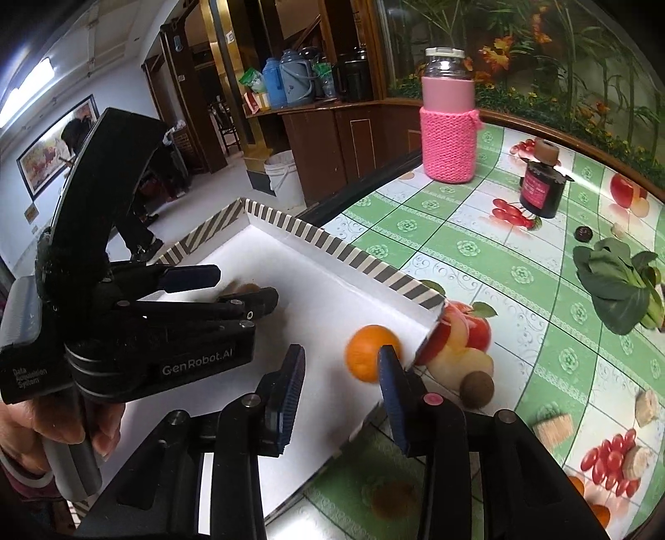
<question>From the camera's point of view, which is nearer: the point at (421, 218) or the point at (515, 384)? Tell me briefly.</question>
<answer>The point at (515, 384) is nearer.</answer>
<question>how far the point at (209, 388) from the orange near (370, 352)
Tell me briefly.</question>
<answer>It comes to 4.6 inches.</answer>
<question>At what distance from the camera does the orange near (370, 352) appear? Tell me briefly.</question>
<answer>I'd say 5.5 inches.</answer>
